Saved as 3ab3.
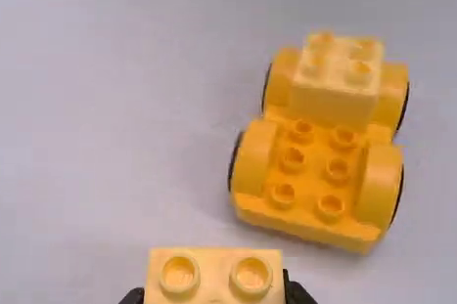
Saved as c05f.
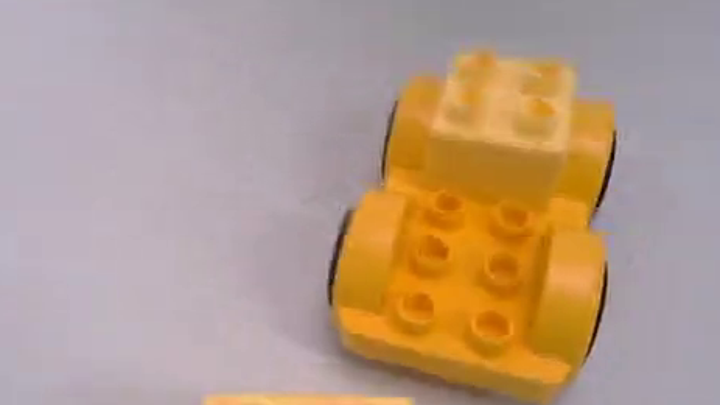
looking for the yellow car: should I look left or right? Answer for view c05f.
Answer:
right
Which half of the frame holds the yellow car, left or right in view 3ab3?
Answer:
right
